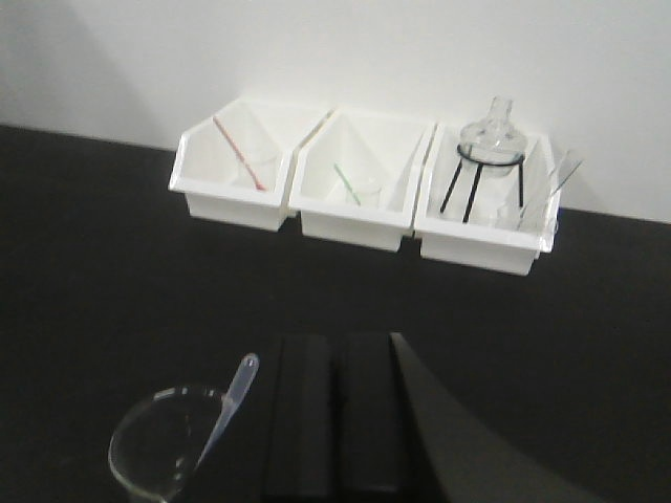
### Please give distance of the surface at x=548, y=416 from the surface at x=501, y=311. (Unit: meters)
0.137 m.

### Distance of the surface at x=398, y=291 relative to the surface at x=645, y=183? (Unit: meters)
0.413 m.

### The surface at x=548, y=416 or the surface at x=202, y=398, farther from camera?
The surface at x=548, y=416.

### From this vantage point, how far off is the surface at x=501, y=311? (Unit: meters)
0.564 m.

